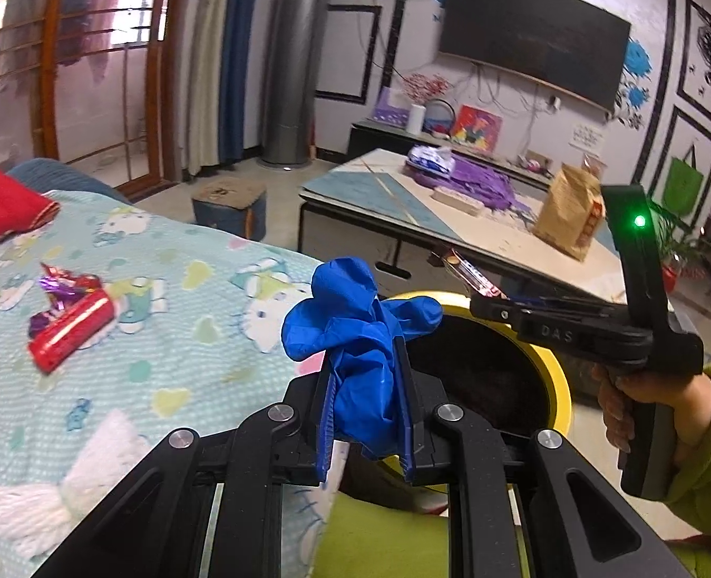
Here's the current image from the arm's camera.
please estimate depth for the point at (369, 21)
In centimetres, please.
About 176.2 cm.
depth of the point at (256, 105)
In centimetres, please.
About 210.0 cm.
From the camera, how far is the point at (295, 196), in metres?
About 1.902 m.
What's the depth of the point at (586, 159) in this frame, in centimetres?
About 165.7 cm.
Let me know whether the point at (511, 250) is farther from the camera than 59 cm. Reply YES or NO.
YES.
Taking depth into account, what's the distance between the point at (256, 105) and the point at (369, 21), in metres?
About 1.060 m.
